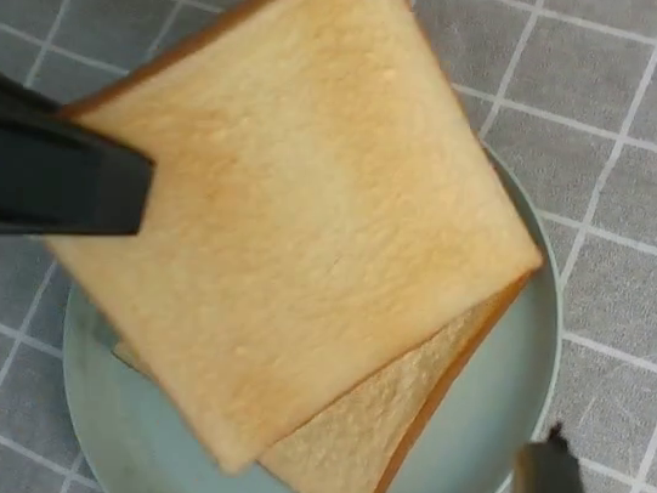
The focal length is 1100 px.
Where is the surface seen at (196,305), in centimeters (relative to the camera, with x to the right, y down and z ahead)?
(-4.1, 1.8, 33.8)

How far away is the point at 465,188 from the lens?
0.35m

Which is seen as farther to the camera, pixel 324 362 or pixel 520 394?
pixel 520 394

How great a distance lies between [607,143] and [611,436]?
0.11 metres

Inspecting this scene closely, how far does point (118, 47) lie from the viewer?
475 millimetres

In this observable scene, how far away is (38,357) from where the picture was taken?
446 millimetres

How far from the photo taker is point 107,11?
18.94 inches

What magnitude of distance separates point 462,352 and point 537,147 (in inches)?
3.39

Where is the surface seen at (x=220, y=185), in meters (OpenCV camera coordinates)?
(-0.032, -0.018, 0.326)

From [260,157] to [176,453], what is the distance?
0.14m

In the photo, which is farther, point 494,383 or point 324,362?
point 494,383

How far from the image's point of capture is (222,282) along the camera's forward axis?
0.34m

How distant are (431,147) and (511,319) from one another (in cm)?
8.5

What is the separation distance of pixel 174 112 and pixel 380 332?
0.10 m

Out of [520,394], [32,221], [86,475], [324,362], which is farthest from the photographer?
[86,475]

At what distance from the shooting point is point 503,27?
0.43 m

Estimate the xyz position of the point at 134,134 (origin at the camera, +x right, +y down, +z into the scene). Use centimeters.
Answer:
(-5.5, -3.2, 31.3)

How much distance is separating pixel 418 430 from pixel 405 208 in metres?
0.09

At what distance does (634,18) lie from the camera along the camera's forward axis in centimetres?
41.9

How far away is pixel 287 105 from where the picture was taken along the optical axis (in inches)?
12.67

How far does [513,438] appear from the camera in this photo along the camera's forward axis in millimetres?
383

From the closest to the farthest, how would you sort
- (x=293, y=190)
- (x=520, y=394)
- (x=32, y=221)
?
(x=32, y=221)
(x=293, y=190)
(x=520, y=394)

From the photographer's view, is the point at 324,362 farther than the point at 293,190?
Yes
